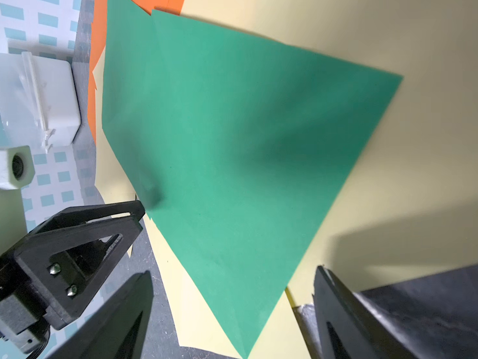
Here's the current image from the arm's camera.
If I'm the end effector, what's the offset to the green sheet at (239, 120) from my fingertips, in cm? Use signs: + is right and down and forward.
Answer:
(0.5, -5.3, 6.5)
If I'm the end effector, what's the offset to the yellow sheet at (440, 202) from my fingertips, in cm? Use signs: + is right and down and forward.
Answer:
(6.8, -4.7, -0.4)
